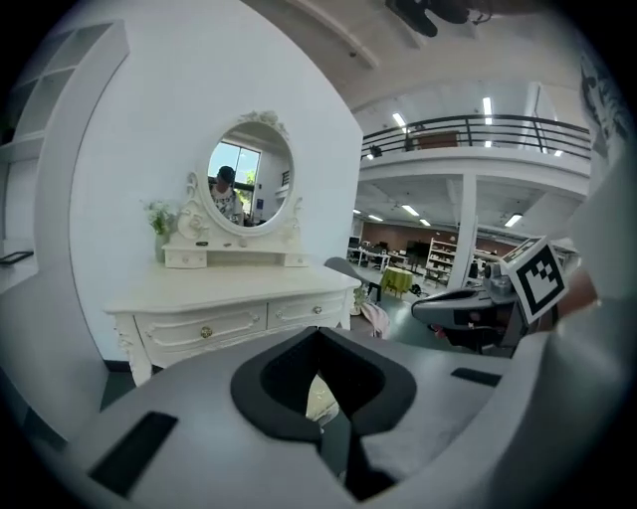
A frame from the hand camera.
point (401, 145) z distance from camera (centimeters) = 280
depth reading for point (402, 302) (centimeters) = 268
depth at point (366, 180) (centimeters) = 319
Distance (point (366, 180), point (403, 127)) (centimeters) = 154
